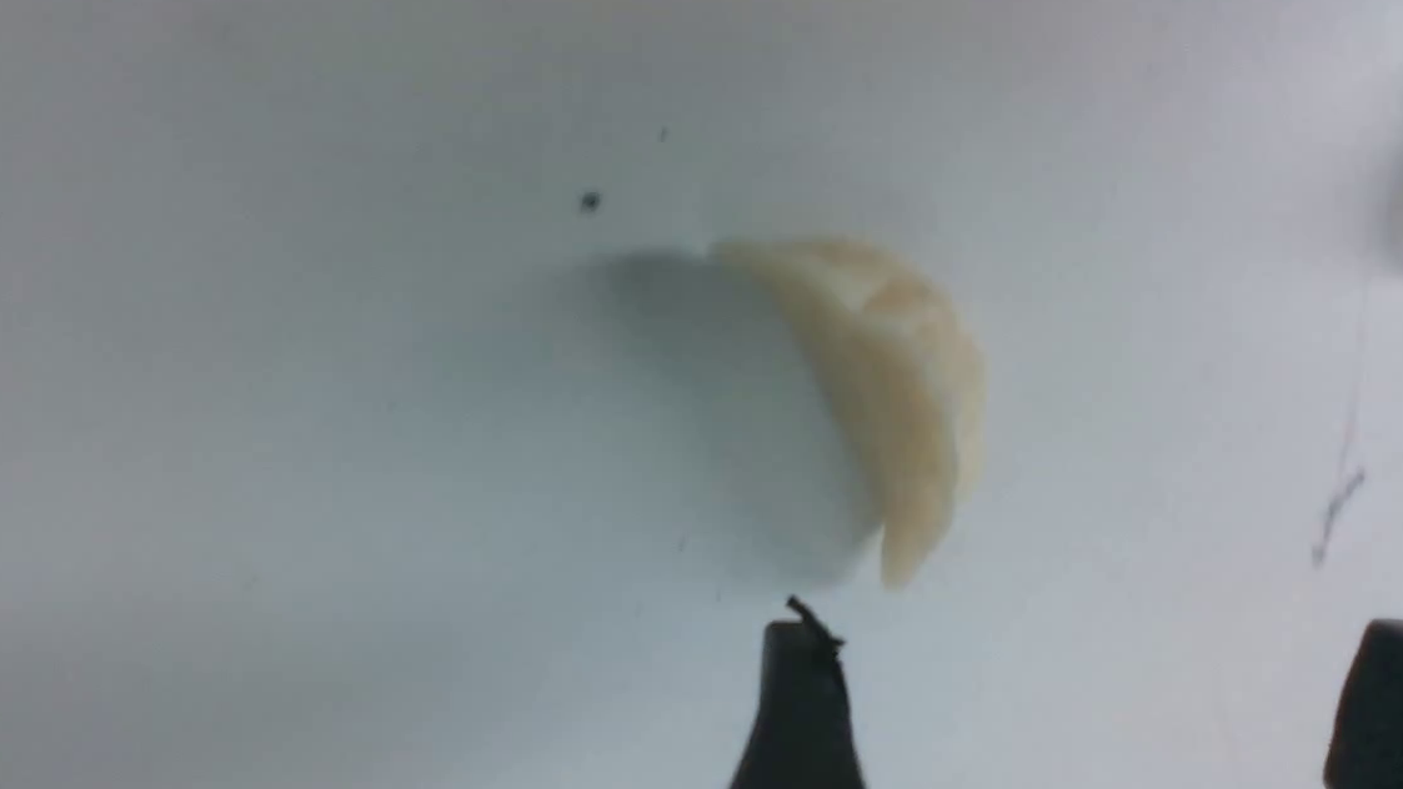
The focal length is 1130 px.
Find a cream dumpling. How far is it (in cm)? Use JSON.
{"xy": [877, 388], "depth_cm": 18.0}
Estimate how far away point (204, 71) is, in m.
0.167
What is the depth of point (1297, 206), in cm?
19.3
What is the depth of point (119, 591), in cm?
17.2
